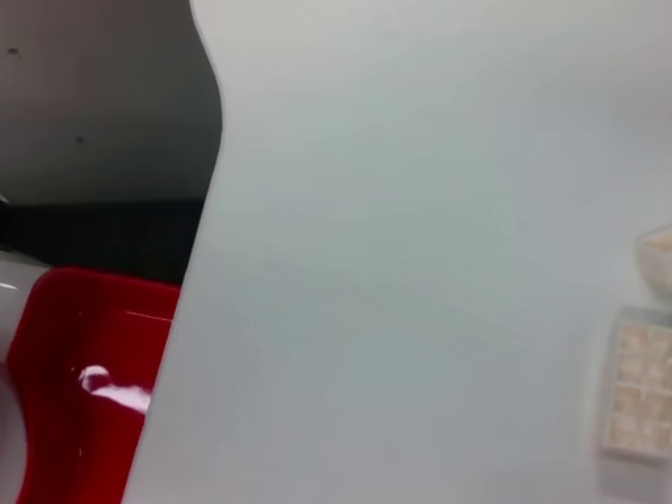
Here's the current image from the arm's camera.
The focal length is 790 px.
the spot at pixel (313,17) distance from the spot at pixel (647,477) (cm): 16.1
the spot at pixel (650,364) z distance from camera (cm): 19.4
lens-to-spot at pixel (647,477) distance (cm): 19.6
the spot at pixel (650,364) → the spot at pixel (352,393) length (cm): 7.5
